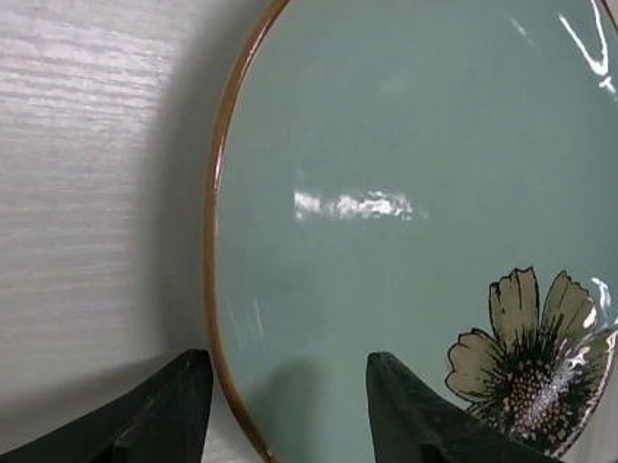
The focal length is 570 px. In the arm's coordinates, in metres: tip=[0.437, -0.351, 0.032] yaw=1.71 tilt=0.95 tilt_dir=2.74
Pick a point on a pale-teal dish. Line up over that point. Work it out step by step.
Pale-teal dish: at (428, 192)
Going straight down, the gripper lands at: (278, 358)
Error right in the image ≈ 0.055 m
Error up in the image ≈ 0.046 m
Image right, in the arm's axes = (cos(yaw), sin(yaw)) = (cos(1.71), sin(1.71)) = (-0.139, 0.990)
Image up, in the arm's axes = (-sin(yaw), cos(yaw)) = (-0.990, -0.139)
Move = error right × image right + error up × image up = 0.055 × (-0.139, 0.990) + 0.046 × (-0.990, -0.139) = (-0.053, 0.048) m
Target = tip + move = (0.437, -0.351) + (-0.053, 0.048) = (0.384, -0.303) m
Distance to move = √((-0.053)² + 0.048²) = 0.072 m
Lined up before moving (within 0.02 m)? 0.072 ≥ 0.02, so no
